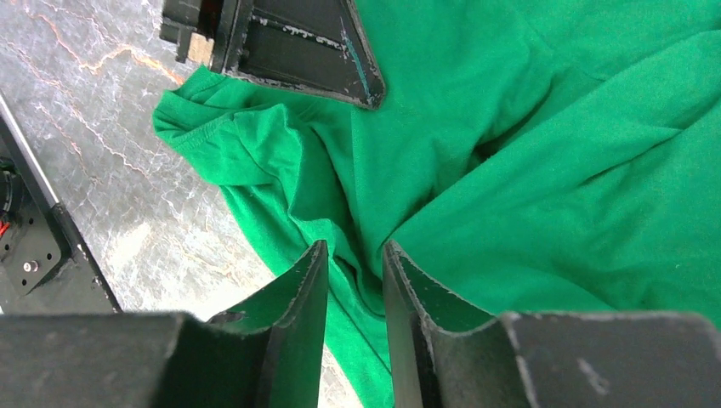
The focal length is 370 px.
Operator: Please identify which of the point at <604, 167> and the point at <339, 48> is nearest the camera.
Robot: The point at <339, 48> is nearer the lens.
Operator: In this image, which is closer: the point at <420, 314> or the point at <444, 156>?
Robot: It's the point at <420, 314>.
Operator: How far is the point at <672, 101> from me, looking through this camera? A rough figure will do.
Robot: The point at <672, 101> sits about 18 cm away.
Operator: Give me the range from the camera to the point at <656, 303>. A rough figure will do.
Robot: I'd estimate 19 cm.
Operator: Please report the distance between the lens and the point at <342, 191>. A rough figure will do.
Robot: Maybe 22 cm.
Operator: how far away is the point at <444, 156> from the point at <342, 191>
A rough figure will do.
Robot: It's about 6 cm.
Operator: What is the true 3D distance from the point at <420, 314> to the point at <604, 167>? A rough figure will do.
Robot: approx 17 cm
